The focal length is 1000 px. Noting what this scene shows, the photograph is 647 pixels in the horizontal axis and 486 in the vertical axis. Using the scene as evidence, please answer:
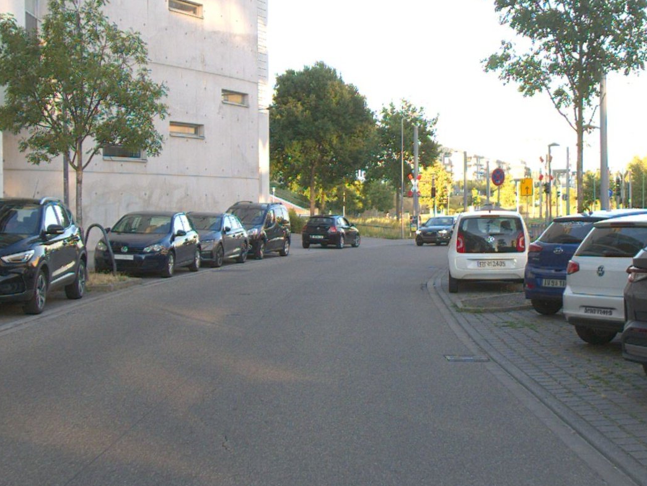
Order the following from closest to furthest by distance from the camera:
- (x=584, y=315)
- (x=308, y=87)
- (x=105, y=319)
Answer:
(x=584, y=315), (x=105, y=319), (x=308, y=87)

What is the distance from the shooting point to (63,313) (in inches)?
606

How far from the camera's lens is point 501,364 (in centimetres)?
1075

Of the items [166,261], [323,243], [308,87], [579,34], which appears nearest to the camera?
[579,34]

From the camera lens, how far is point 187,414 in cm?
777

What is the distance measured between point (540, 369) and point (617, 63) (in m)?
8.78

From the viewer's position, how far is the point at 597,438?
23.2 ft

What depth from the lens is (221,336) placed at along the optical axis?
12616 millimetres

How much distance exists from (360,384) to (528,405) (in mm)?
1650

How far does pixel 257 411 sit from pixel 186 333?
4.96 m

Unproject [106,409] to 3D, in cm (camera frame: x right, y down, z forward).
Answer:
(-170, 124, 798)

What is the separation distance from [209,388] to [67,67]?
1105 cm

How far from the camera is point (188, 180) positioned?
39496mm

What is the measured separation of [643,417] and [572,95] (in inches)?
434

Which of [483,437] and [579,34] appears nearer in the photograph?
[483,437]

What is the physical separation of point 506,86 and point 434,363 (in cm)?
853

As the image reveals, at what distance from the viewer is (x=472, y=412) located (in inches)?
319

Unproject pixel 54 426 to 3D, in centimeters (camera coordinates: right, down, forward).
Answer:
(-193, 125, 731)

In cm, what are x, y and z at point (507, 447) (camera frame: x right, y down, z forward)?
(126, 133, 688)

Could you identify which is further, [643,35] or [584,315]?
[643,35]

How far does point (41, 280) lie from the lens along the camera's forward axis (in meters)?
14.7

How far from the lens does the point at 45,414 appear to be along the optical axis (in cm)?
775

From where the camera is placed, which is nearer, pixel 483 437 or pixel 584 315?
pixel 483 437
